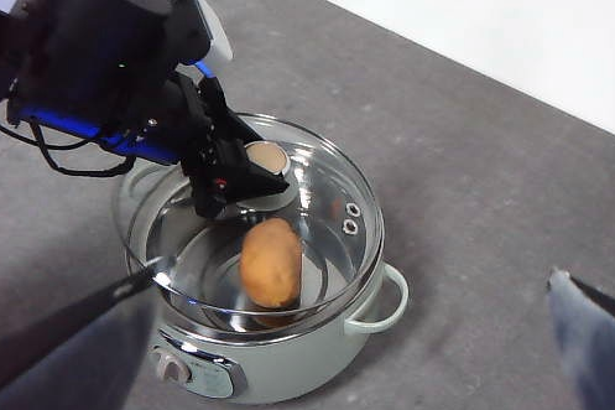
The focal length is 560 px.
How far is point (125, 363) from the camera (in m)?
0.11
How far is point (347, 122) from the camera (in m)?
0.84
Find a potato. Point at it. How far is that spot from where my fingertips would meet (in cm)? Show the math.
Where the fingertips would meet: pixel (354, 283), depth ≈ 13.4 cm
Potato: pixel (272, 264), depth ≈ 53.2 cm
Forward = object depth - fingertip depth = 53.2 - 13.4 = 39.8 cm
Right of the fingertips ≈ -7.8 cm
Down from the fingertips ≈ 5.9 cm
Distance = √(forward² + right² + down²) = √(39.8² + (-7.8)² + 5.9²) = 41.0 cm
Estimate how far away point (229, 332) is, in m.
0.45
